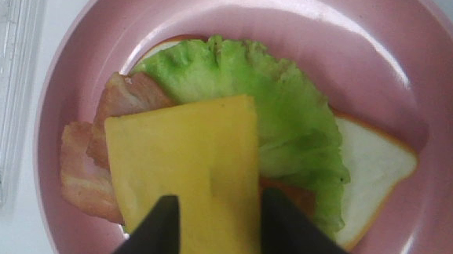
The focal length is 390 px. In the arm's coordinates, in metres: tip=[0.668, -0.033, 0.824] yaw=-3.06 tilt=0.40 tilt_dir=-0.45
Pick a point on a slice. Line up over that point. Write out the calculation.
Slice: at (192, 150)
Spot straight below the gripper: (215, 217)
Offset right in the image ≈ -0.009 m
Offset up in the image ≈ 0.020 m
Image right, in the arm's axes = (cos(yaw), sin(yaw)) = (cos(-3.06), sin(-3.06)) = (-0.997, -0.082)
Image up, in the arm's axes = (-sin(yaw), cos(yaw)) = (0.082, -0.997)
Move = offset right × image right + offset up × image up = -0.009 × (-0.997, -0.082) + 0.020 × (0.082, -0.997) = (0.011, -0.019) m
New position = tip + move = (0.668, -0.033) + (0.011, -0.019) = (0.679, -0.052) m
Distance to move = √(0.011² + (-0.019)²) = 0.022 m
Lined up before moving (within 0.02 m)? 0.022 ≥ 0.02, so no
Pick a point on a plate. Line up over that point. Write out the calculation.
Plate: at (330, 9)
Spot straight below the gripper: (215, 217)
Offset right in the image ≈ 0.027 m
Offset up in the image ≈ 0.070 m
Image right, in the arm's axes = (cos(yaw), sin(yaw)) = (cos(-3.06), sin(-3.06)) = (-0.997, -0.082)
Image up, in the arm's axes = (-sin(yaw), cos(yaw)) = (0.082, -0.997)
Move = offset right × image right + offset up × image up = 0.027 × (-0.997, -0.082) + 0.070 × (0.082, -0.997) = (-0.021, -0.072) m
New position = tip + move = (0.668, -0.033) + (-0.021, -0.072) = (0.647, -0.105) m
Distance to move = √((-0.021)² + (-0.072)²) = 0.075 m
Lined up before moving (within 0.02 m)? 0.075 ≥ 0.02, so no
